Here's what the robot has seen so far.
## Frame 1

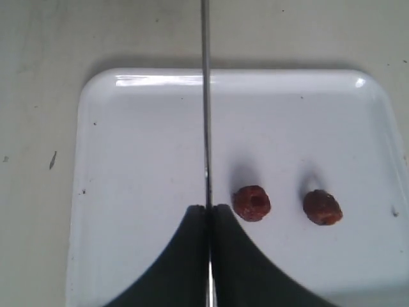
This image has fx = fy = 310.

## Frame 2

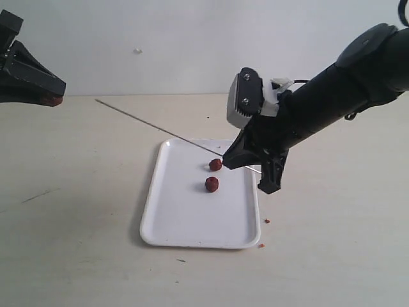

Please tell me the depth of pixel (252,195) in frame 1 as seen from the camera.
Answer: 22.0 cm
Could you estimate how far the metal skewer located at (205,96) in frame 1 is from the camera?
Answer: 26.6 cm
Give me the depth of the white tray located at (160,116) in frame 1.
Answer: 25.6 cm
